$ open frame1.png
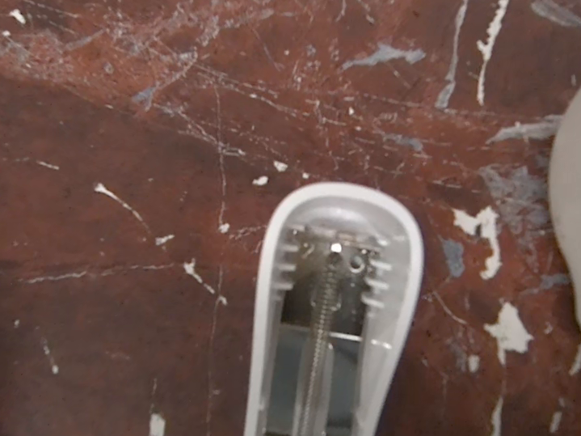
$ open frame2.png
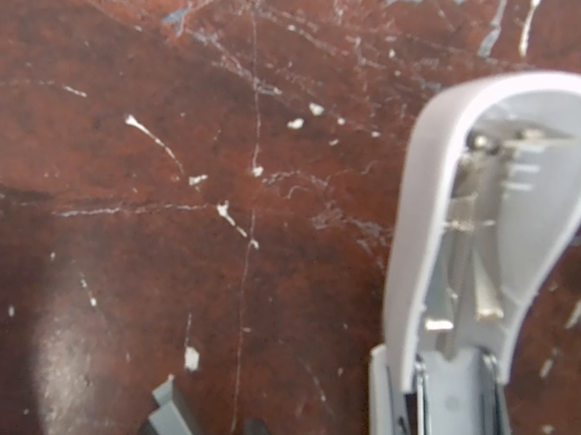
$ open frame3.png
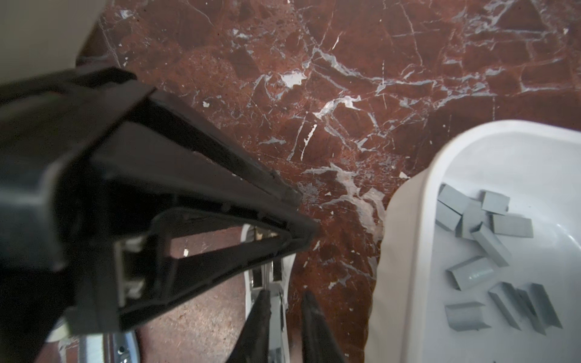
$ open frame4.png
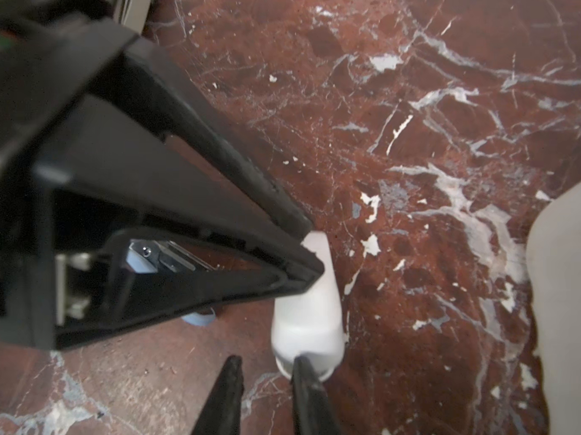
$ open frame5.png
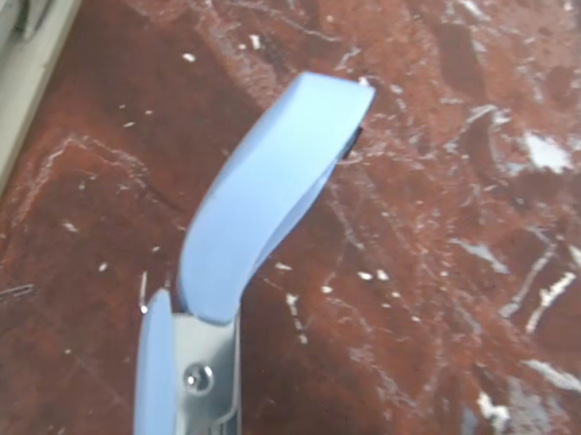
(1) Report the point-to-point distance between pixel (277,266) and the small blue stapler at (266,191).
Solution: Around 6.1 cm.
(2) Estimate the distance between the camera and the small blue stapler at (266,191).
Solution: Approximately 10.1 cm.
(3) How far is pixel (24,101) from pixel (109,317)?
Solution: About 5.8 cm, straight-line.
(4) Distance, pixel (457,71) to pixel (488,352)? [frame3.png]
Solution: Straight line: 20.0 cm.
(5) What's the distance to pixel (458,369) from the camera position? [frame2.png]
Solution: Its depth is about 9.8 cm.
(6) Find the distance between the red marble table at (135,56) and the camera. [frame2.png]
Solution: It's about 9.3 cm away.
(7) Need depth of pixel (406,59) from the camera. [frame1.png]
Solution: 14.8 cm.
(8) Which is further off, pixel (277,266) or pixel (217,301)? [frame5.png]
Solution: Pixel (277,266) is farther.
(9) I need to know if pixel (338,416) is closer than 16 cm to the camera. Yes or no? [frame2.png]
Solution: yes
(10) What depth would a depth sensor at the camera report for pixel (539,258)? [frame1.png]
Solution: Close to 13.4 cm.
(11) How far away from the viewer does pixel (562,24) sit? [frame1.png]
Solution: Close to 15.2 cm.
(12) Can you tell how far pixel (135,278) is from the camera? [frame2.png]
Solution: Somewhere near 9.3 cm.
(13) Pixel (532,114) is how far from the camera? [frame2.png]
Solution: Depth: 7.6 cm.
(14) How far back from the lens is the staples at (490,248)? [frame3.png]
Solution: Roughly 13.8 cm.
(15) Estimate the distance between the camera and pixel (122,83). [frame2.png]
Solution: About 9.2 cm.
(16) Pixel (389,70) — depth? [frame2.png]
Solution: 11.0 cm.
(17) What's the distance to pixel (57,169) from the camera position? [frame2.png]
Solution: 8.8 cm from the camera.
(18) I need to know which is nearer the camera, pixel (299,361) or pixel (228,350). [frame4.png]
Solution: Pixel (299,361) is in front.
